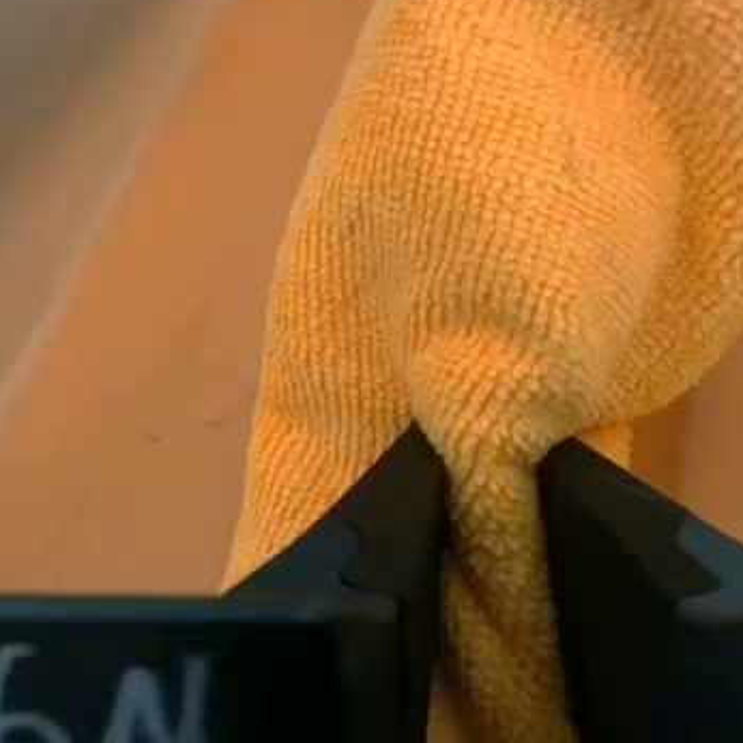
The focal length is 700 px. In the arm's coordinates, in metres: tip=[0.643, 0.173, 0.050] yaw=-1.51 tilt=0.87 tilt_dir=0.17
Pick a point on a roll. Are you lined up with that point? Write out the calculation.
Roll: pixel (479, 475)
Spot straight below the gripper: (478, 476)
Gap right in the image ≈ 0.001 m
Gap up in the image ≈ -0.006 m
Image right, in the arm's axes = (cos(yaw), sin(yaw)) = (cos(-1.51), sin(-1.51)) = (0.061, -0.998)
Image up, in the arm's axes = (-sin(yaw), cos(yaw)) = (0.998, 0.061)
Move = gap right · image right + gap up · image up = 0.001 · (0.061, -0.998) + (-0.006) · (0.998, 0.061) = (-0.006, -0.001) m
New position = tip + move = (0.643, 0.173) + (-0.006, -0.001) = (0.637, 0.172) m
Distance to move = √((-0.006)² + (-0.001)²) = 0.006 m
Lined up (within 0.02 m)? 0.006 < 0.02, so yes
